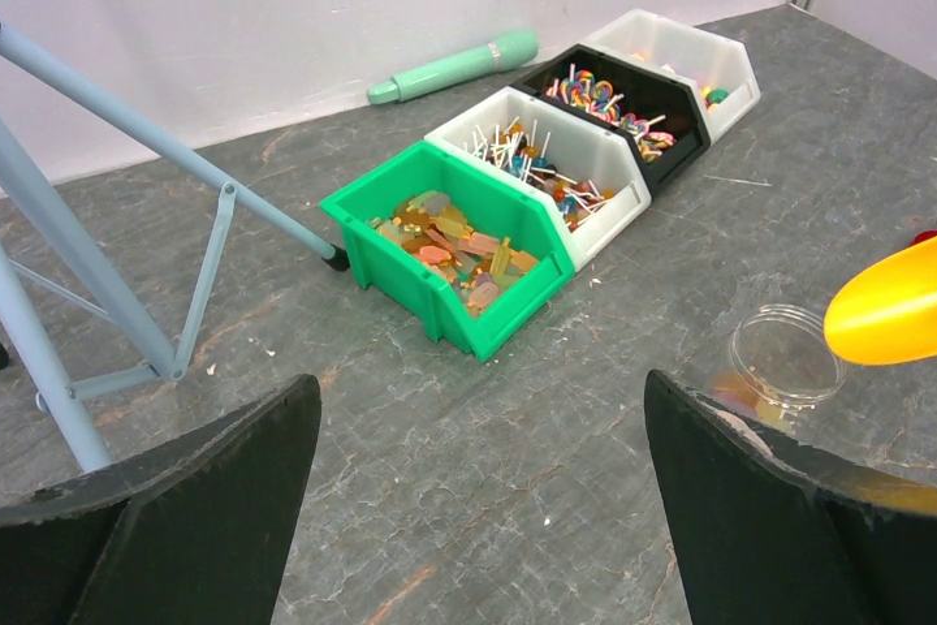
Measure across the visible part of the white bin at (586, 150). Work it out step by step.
Physical size ≈ 18.7 cm
Opposite edges: (480, 101), (625, 226)
Apparent size = √((625 − 480)² + (226 − 101)²) = 191 px
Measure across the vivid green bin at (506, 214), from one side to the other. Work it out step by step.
Physical size ≈ 13.2 cm
Opposite edges: (389, 294), (504, 184)
Apparent size = √((504 − 389)² + (294 − 184)²) = 159 px
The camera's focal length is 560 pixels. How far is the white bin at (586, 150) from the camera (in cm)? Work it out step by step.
Distance = focal length × physical size ÷ apparent size = 560 × 18.7 ÷ 191 = 54.8 cm
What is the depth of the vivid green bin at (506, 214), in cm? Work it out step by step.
Distance = focal length × physical size ÷ apparent size = 560 × 13.2 ÷ 159 = 46.5 cm
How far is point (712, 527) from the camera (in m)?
0.104
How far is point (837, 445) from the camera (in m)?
0.403
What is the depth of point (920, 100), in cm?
68.7
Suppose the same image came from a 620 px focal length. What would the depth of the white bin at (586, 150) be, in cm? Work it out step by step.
Distance = focal length × physical size ÷ apparent size = 620 × 18.7 ÷ 191 = 60.7 cm
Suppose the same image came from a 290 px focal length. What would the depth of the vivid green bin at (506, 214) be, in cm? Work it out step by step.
Distance = focal length × physical size ÷ apparent size = 290 × 13.2 ÷ 159 = 24.1 cm
